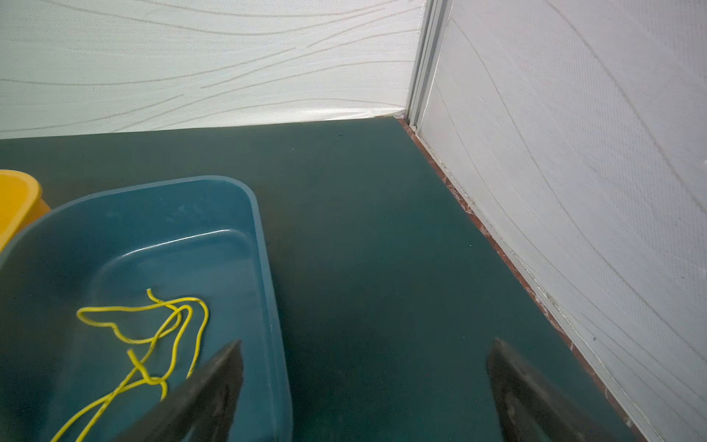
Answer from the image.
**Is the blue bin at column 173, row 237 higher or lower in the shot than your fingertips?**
Higher.

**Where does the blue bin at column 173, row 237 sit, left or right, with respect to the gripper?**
Left.

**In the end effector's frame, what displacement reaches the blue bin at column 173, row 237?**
193 mm left, 46 mm down, 155 mm forward.

